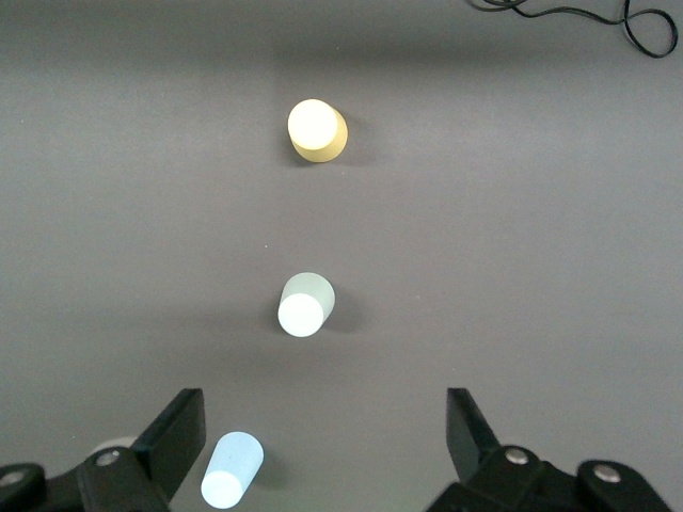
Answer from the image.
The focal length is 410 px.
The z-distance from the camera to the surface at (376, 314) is 596 mm.
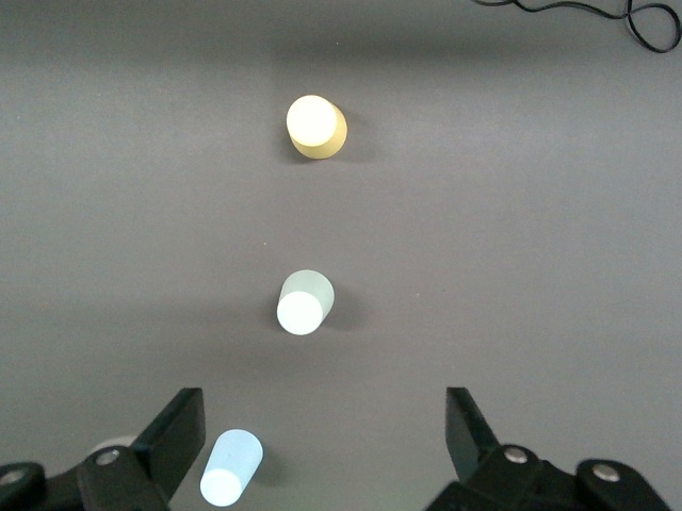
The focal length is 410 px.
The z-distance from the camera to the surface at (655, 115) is 532 mm.
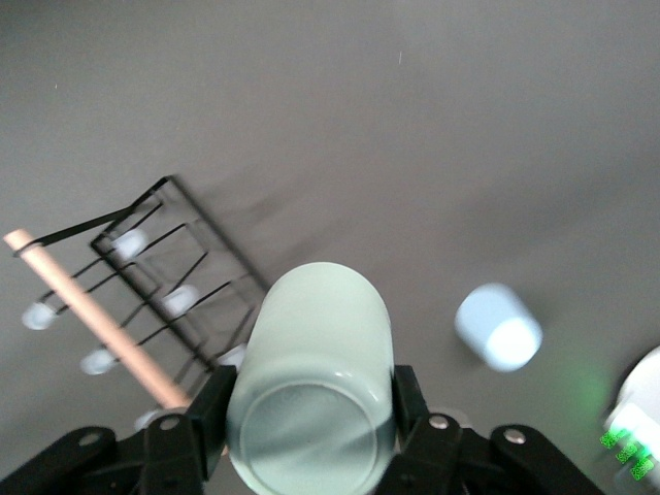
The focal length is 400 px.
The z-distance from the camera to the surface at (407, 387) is 137 mm.
